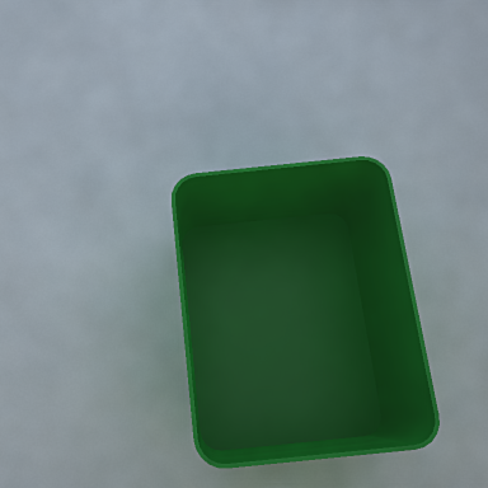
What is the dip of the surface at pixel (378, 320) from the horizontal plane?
About 90 deg.

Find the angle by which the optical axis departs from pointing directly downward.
About 16 deg.

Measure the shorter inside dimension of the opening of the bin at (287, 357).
About 0.084 meters.

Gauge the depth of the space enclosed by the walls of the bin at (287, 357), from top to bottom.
About 0.068 meters.

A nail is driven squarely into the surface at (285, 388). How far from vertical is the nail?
About 0 deg.

